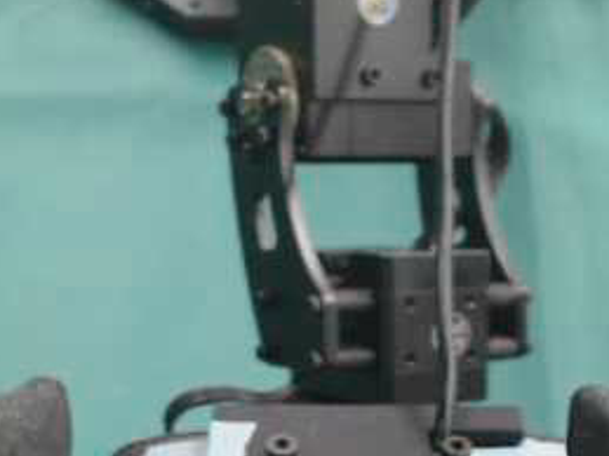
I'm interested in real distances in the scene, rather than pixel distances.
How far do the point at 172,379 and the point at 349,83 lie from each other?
26.9cm

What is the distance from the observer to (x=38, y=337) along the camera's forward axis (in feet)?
1.77

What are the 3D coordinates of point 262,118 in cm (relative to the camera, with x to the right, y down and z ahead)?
(-0.8, -2.0, 28.0)

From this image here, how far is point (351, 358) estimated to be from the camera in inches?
10.29

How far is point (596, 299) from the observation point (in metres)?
0.56

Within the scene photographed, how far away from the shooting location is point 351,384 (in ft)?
0.86

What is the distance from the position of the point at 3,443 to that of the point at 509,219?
46.0 centimetres

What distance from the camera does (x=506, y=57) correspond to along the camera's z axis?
0.64 meters

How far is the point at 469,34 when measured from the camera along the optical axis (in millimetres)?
652

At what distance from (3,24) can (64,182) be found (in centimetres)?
9.8

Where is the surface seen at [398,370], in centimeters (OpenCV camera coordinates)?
(1.6, 2.4, 25.5)

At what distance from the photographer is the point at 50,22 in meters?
0.65

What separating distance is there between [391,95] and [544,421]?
26.7cm

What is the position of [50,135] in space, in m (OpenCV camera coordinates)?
(-0.102, -0.037, 0.605)

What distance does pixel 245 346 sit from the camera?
53.9 cm

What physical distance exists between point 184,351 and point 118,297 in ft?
0.12

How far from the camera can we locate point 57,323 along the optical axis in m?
0.54
